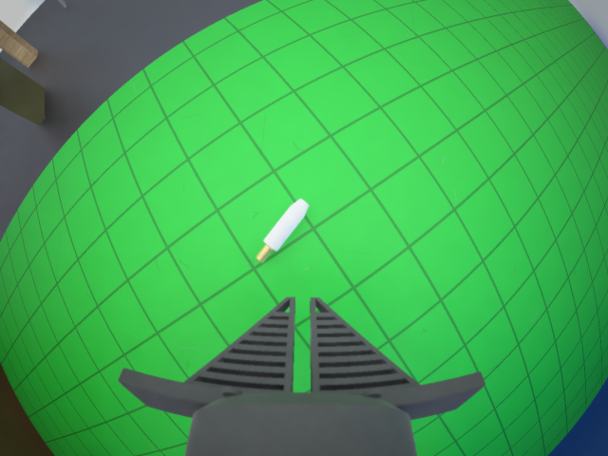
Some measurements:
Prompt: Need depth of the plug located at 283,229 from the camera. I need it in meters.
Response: 0.146 meters

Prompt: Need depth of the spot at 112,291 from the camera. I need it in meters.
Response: 0.153 meters

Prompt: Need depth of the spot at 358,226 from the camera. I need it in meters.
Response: 0.155 meters

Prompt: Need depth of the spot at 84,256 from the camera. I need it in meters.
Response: 0.156 meters

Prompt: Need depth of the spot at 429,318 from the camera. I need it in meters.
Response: 0.149 meters

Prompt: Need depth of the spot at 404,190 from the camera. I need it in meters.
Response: 0.157 meters

